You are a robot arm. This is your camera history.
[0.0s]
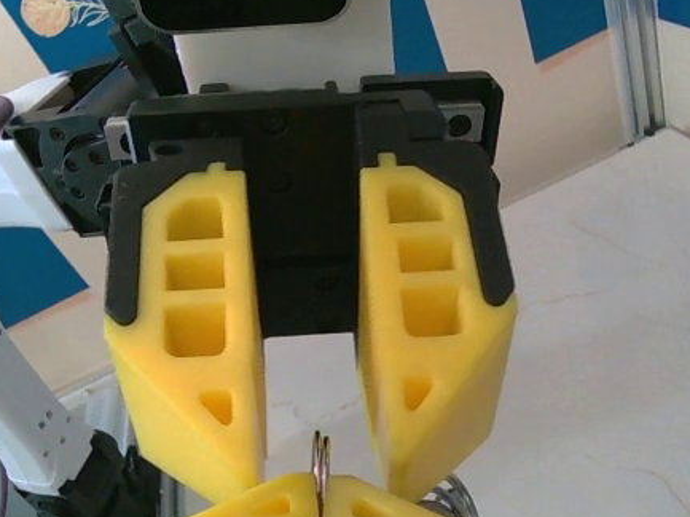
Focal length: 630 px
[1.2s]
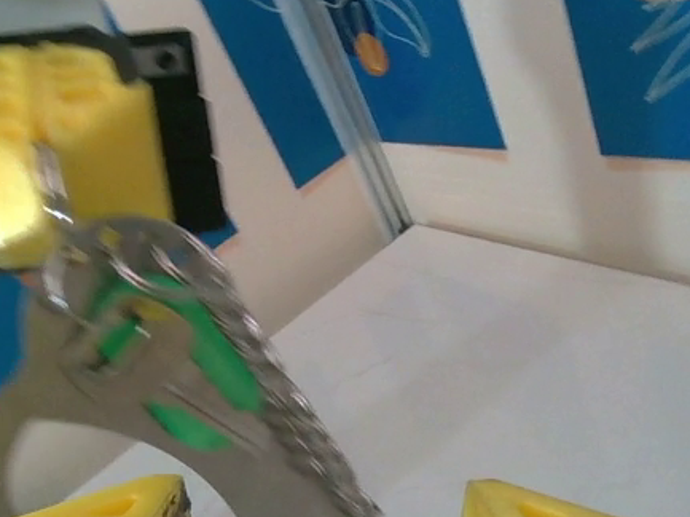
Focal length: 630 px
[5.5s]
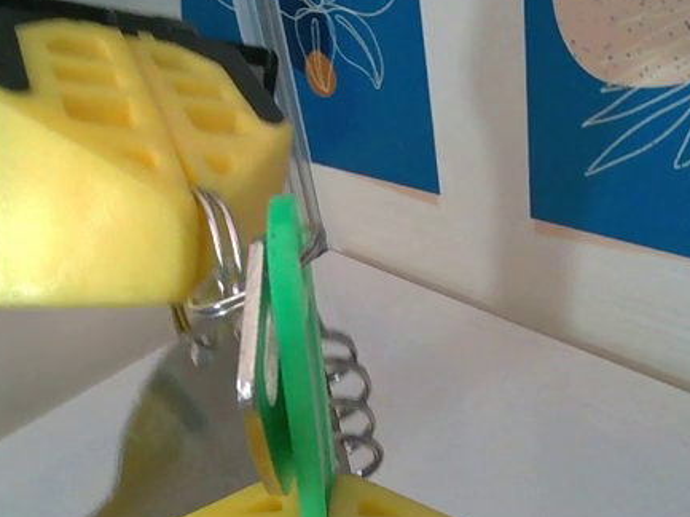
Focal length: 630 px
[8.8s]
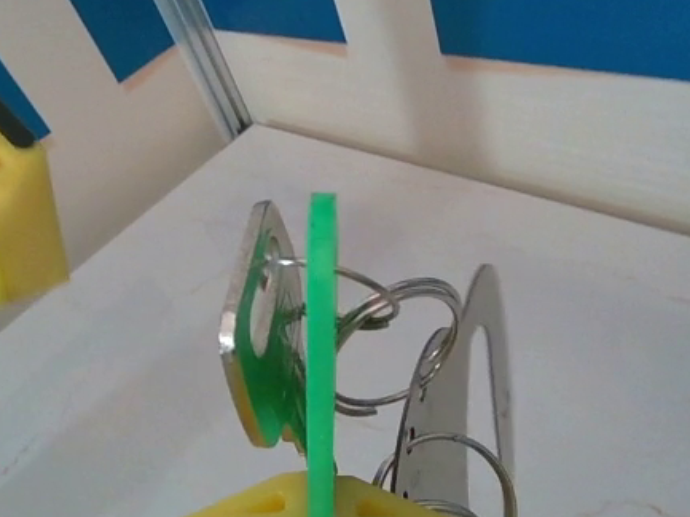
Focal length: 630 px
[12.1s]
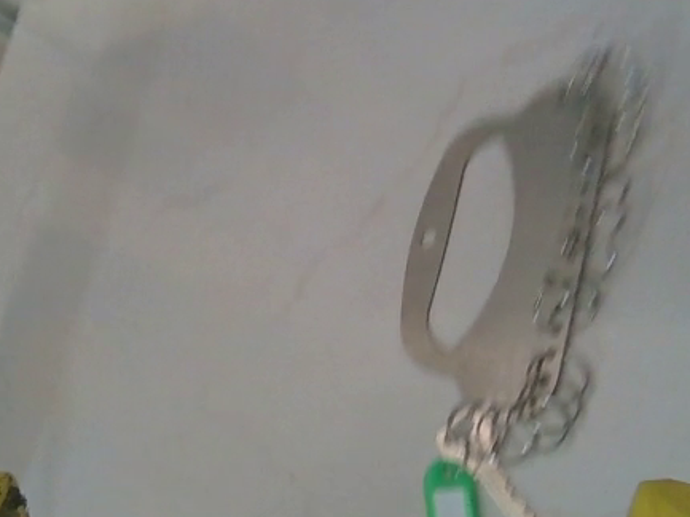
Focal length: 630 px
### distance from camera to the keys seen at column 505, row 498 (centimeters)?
24.3 centimeters

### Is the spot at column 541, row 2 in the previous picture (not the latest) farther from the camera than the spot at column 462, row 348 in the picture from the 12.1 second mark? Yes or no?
yes

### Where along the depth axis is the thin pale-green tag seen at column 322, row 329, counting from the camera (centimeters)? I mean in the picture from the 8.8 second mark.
6.2 centimeters

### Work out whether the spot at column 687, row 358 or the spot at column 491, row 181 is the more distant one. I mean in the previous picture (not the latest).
the spot at column 491, row 181

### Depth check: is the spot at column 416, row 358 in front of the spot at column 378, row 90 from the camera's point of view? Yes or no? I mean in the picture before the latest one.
yes

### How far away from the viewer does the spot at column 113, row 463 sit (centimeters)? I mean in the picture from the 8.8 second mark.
52.4 centimeters

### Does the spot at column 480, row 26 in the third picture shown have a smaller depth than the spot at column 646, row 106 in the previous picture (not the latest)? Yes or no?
no

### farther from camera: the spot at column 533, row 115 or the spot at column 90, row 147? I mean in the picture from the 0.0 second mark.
the spot at column 533, row 115

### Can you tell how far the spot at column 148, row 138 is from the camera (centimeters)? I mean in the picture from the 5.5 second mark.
9.6 centimeters

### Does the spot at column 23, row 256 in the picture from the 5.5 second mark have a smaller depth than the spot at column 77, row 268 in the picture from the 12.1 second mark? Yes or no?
yes

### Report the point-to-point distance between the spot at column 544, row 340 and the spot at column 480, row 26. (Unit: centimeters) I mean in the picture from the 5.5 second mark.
33.2 centimeters

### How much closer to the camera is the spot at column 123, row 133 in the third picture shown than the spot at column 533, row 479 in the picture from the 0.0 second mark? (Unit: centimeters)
42.4 centimeters

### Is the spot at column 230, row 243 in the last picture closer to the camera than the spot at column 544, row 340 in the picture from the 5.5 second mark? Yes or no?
yes

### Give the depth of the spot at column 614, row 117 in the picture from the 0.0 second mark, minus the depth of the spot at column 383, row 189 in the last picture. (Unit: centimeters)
54.3 centimeters

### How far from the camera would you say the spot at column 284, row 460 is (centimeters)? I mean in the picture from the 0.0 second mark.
63.3 centimeters

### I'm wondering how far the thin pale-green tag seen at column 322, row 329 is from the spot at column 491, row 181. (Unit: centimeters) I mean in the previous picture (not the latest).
63.6 centimeters

